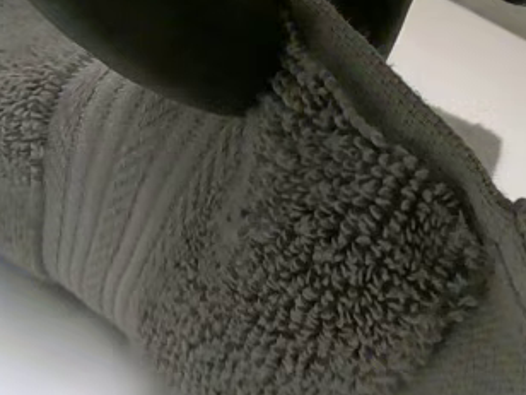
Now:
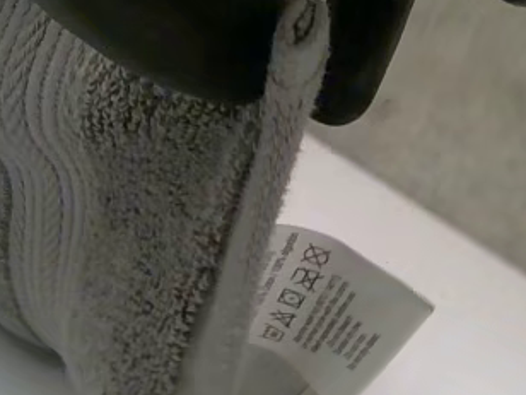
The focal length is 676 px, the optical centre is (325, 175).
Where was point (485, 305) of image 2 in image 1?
out of view
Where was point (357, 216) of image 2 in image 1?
out of view
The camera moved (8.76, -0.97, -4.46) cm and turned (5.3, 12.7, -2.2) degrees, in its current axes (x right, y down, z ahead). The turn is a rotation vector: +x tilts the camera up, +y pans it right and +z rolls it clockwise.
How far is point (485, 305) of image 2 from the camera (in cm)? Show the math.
In image 1: out of view, so can't triangulate
Depth by eye ≈ 60.6 cm
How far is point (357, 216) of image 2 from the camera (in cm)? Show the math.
In image 1: out of view, so can't triangulate
Depth by eye ≈ 64.0 cm
